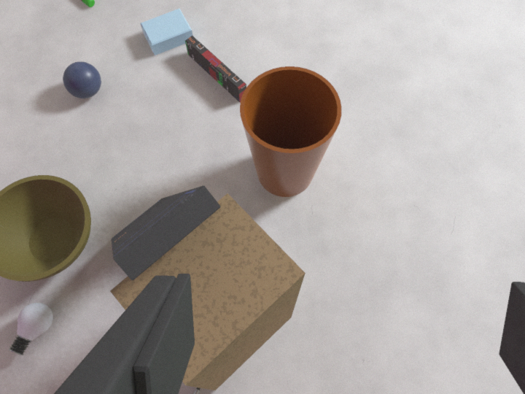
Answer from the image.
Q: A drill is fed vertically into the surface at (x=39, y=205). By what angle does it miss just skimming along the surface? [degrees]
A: about 36 deg
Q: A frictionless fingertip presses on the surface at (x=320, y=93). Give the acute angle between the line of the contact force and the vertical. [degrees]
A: about 84 deg
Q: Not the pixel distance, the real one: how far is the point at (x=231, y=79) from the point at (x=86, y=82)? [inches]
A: about 5.1in
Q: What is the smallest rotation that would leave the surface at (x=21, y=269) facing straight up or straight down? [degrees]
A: about 59 deg
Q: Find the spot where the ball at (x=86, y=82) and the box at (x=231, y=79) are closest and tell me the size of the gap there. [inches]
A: about 3.4in
